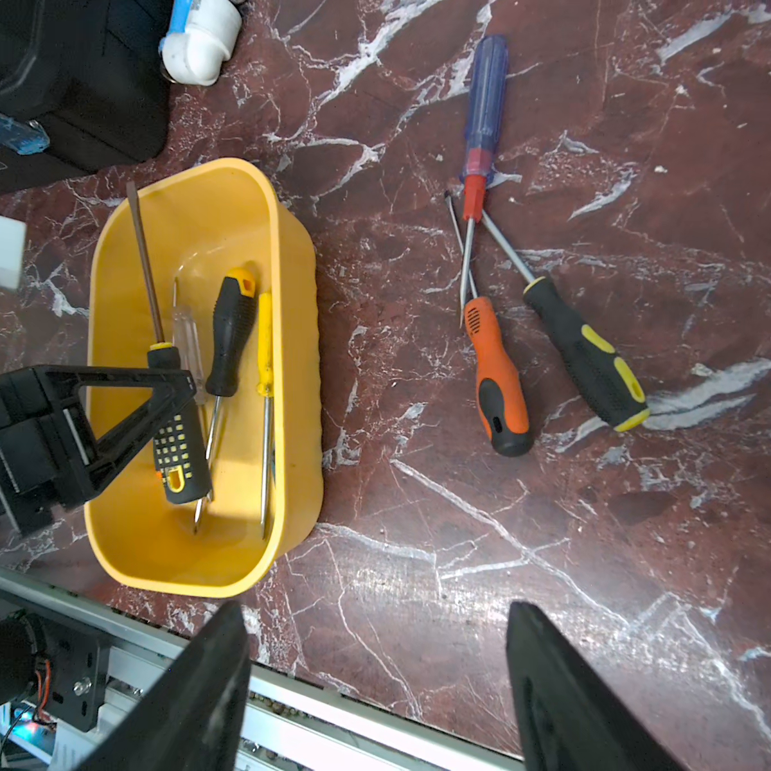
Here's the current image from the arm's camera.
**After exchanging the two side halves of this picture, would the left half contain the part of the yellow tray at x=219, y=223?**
no

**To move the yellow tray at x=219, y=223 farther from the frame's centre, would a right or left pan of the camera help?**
right

